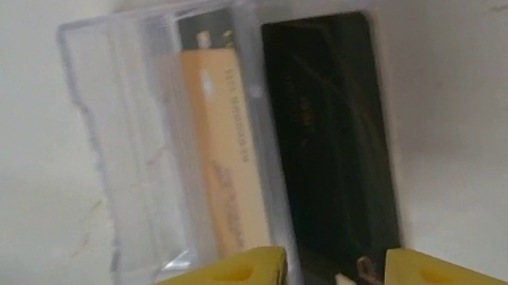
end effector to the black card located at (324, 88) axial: 3.8 cm.
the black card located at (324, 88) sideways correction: 0.3 cm left.
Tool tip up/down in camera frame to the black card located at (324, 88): Up.
